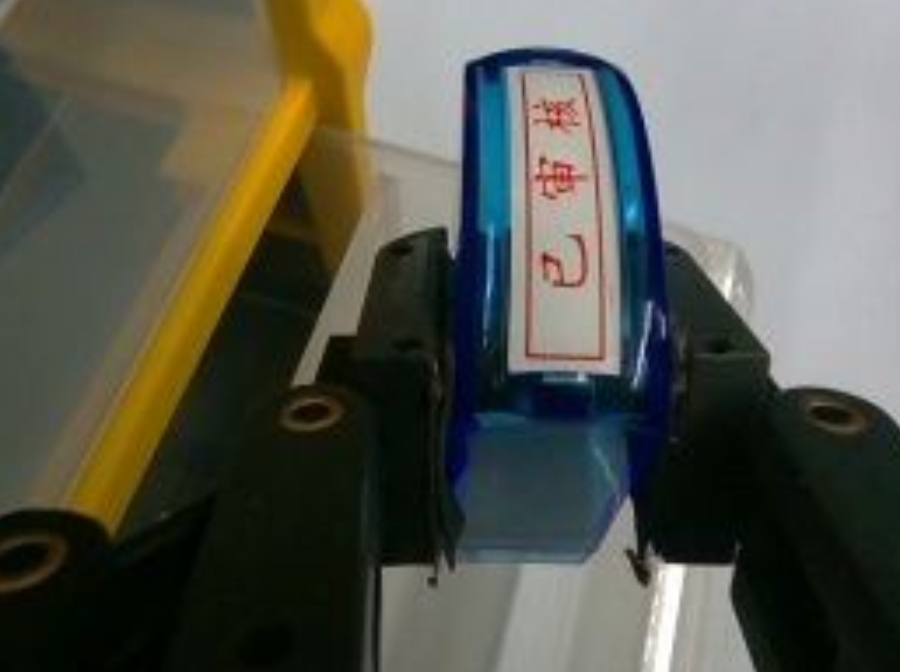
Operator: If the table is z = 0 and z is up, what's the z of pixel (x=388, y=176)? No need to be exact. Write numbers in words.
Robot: Ten centimetres
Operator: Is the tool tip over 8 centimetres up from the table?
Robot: Yes
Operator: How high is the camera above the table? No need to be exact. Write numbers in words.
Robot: Twenty-three centimetres
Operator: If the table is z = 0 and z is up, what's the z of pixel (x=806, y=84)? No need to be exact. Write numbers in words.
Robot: Zero centimetres
